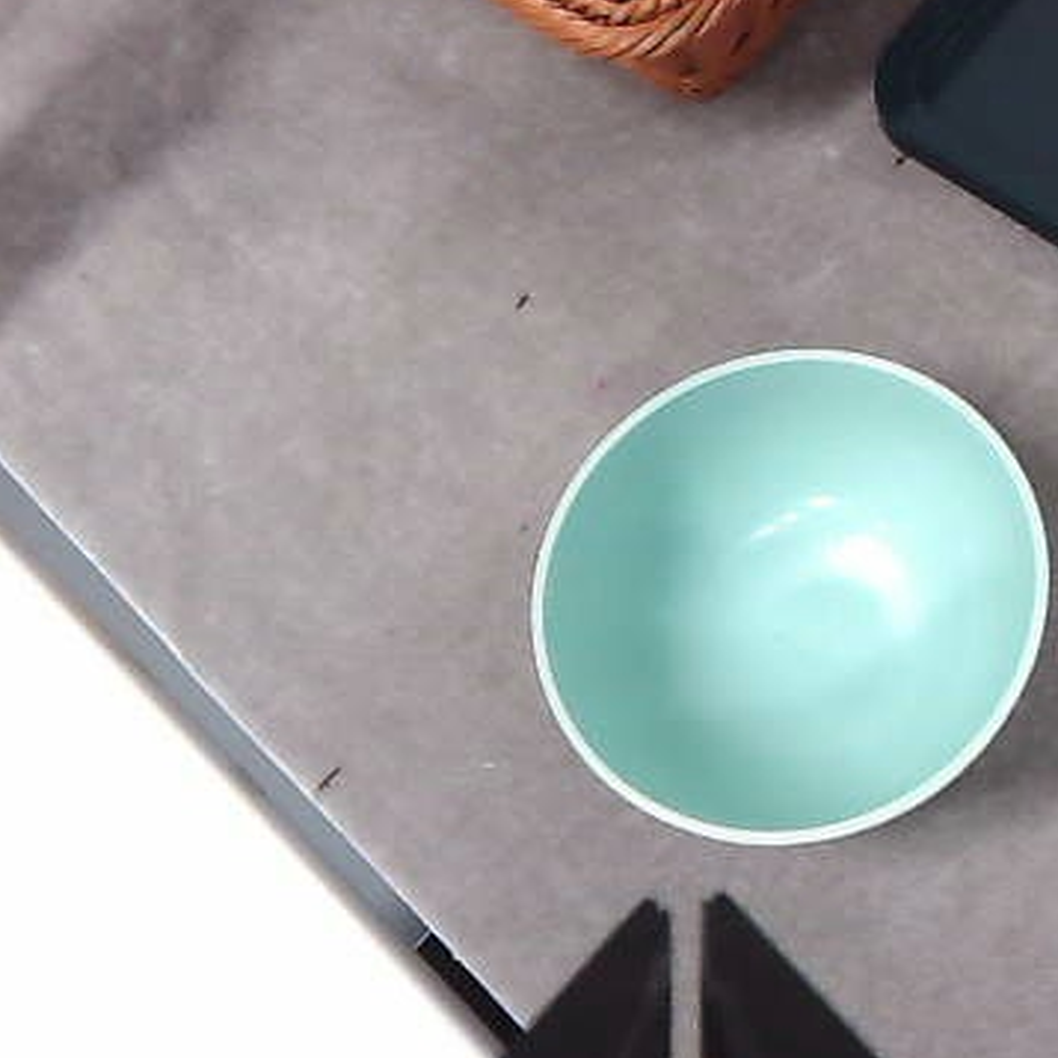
<question>Can I get the width of the teal bowl near (789, 597)?
Options: 21 cm | 12 cm</question>
<answer>12 cm</answer>
<question>So how far away from us is the teal bowl near (789, 597) in this picture?
Options: 25 cm | 36 cm | 51 cm | 73 cm</question>
<answer>36 cm</answer>
